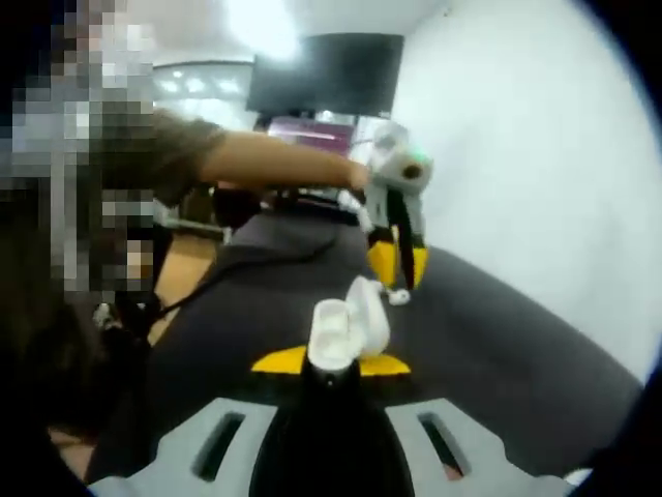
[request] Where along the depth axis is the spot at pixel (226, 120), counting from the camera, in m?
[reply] Somewhere near 2.206 meters.
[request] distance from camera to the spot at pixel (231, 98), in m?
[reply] I'd estimate 2.128 meters.
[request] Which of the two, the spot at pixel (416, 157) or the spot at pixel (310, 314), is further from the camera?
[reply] The spot at pixel (416, 157), it's more distant.
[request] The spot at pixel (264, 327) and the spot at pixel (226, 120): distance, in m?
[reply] 2.971 meters
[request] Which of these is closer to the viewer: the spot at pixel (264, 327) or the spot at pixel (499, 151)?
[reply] Pretty sure it's the spot at pixel (264, 327).
